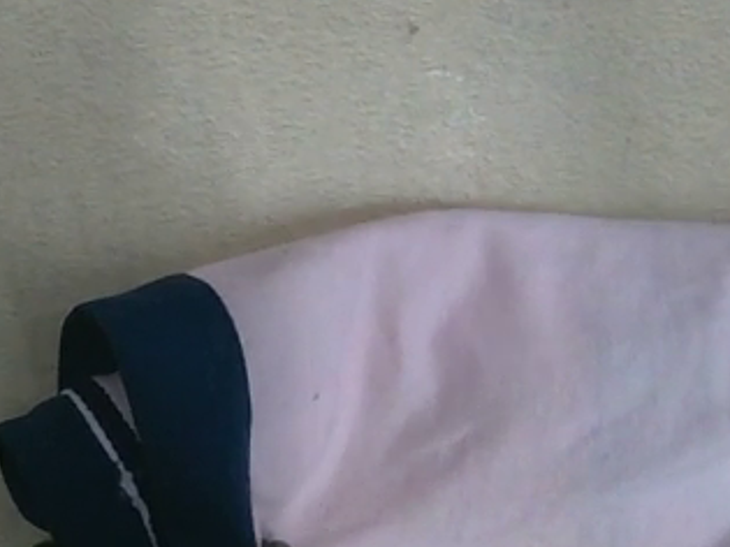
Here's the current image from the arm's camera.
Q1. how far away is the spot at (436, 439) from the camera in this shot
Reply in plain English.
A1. The depth is 15.0 centimeters.

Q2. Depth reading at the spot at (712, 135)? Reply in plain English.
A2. Its depth is about 16.9 centimeters.

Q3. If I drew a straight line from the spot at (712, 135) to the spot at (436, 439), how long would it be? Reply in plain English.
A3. It comes to 6.5 centimeters.

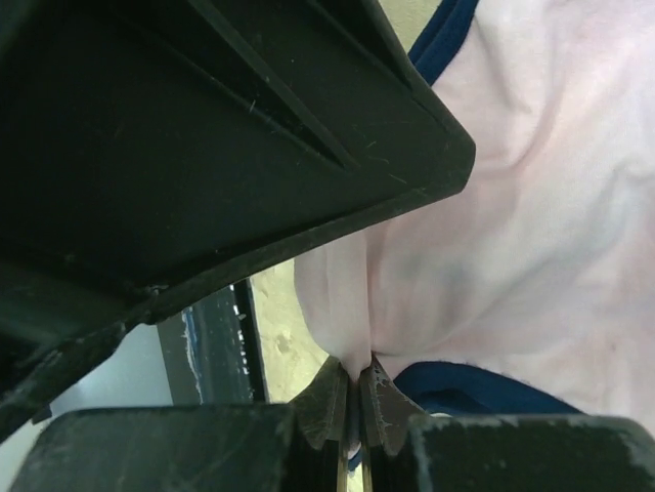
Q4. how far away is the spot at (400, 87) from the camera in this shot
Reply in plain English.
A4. The depth is 8.2 centimeters.

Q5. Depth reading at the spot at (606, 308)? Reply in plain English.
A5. Its depth is about 13.0 centimeters.

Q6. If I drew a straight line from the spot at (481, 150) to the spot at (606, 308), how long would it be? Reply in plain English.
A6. It comes to 6.3 centimeters.

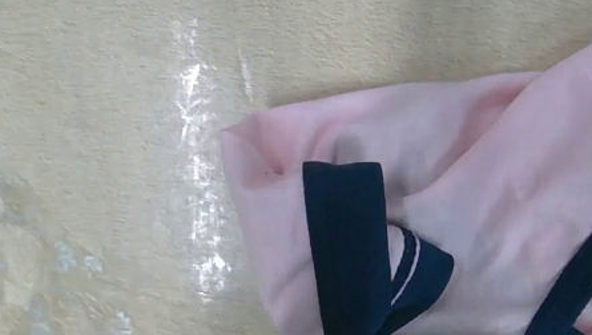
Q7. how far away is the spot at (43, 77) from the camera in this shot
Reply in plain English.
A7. The depth is 15.1 centimeters.

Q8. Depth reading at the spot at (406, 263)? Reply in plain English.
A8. Its depth is about 12.2 centimeters.

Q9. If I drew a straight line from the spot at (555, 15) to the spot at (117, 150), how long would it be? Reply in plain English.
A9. It comes to 11.1 centimeters.

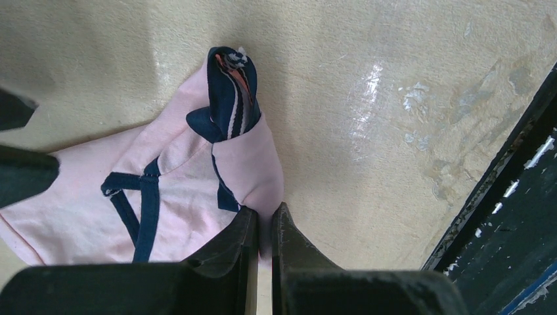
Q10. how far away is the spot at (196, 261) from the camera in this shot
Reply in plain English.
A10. The depth is 7.2 centimeters.

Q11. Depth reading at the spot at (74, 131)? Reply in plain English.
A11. Its depth is about 13.9 centimeters.

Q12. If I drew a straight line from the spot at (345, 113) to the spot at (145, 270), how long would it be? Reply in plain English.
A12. It comes to 11.4 centimeters.

